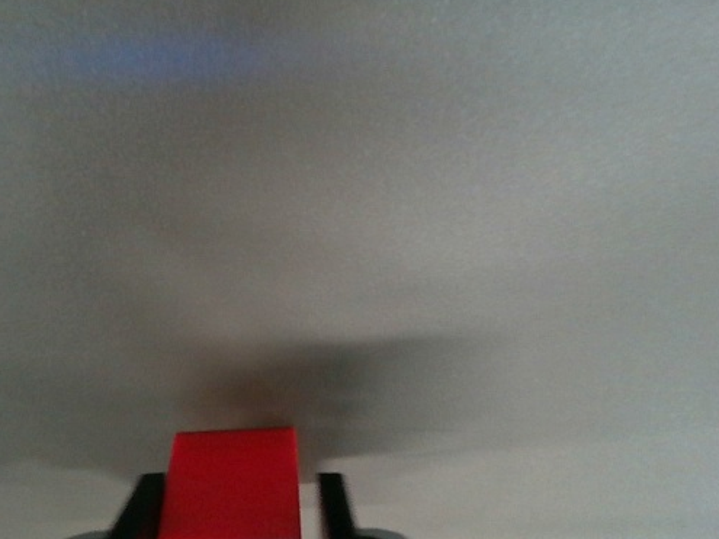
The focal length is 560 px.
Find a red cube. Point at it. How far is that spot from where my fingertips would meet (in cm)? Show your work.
Where the fingertips would meet: at (242, 501), depth ~ 16.4 cm
Red cube: at (234, 536), depth ~ 13.5 cm
Ahead = object depth - fingertip depth = 13.5 - 16.4 = -2.9 cm
Right of the fingertips ~ 0.0 cm
Down from the fingertips ~ -0.2 cm
Straight-line distance = sqrt(ahead**2 + right**2 + down**2) = sqrt((-2.9)**2 + 0.0**2 + (-0.2)**2) = 2.9 cm
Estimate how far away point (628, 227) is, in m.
0.126
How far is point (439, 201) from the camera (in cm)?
12.1
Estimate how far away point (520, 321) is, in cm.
14.0
